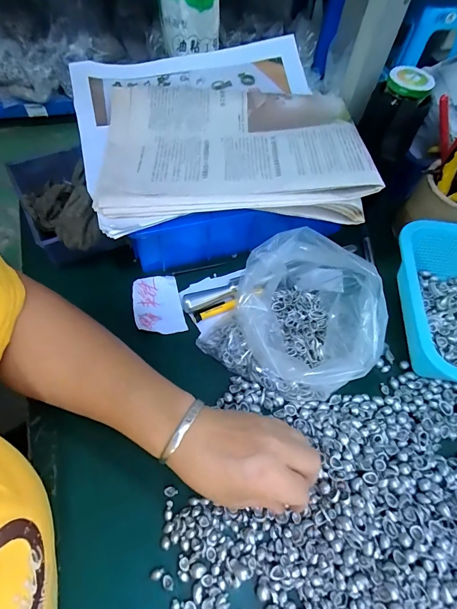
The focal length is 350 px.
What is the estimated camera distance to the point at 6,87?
5.798ft

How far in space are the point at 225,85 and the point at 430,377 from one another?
16.41 inches

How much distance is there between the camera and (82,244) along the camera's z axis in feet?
1.190

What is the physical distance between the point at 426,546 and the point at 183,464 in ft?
0.691

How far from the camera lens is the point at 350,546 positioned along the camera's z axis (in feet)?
0.948

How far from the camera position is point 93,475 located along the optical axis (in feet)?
1.012

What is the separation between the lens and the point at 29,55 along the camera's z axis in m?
1.630

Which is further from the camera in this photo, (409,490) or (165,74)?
(165,74)

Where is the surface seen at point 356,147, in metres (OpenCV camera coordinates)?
(0.133, -0.164, 0.368)

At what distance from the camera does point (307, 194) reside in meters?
0.343

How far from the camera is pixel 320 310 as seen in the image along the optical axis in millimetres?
378

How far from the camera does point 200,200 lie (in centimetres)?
34.5

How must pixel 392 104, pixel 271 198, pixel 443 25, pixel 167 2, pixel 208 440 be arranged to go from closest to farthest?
pixel 208 440 → pixel 271 198 → pixel 392 104 → pixel 167 2 → pixel 443 25

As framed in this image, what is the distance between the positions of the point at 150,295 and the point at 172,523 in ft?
0.743

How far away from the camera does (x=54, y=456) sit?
315 millimetres

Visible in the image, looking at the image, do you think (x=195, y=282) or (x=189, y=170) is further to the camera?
(x=195, y=282)

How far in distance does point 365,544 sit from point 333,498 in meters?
0.040

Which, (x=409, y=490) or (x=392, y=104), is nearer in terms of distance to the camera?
(x=409, y=490)

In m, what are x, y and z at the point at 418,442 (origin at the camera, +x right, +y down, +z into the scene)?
(0.183, 0.133, 0.340)

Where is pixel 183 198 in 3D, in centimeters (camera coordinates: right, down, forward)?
(-4.4, -10.4, 34.4)

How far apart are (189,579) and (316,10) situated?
1916 millimetres

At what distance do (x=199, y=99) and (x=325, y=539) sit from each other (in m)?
0.477

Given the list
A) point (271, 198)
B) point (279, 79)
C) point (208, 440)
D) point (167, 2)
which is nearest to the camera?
point (208, 440)
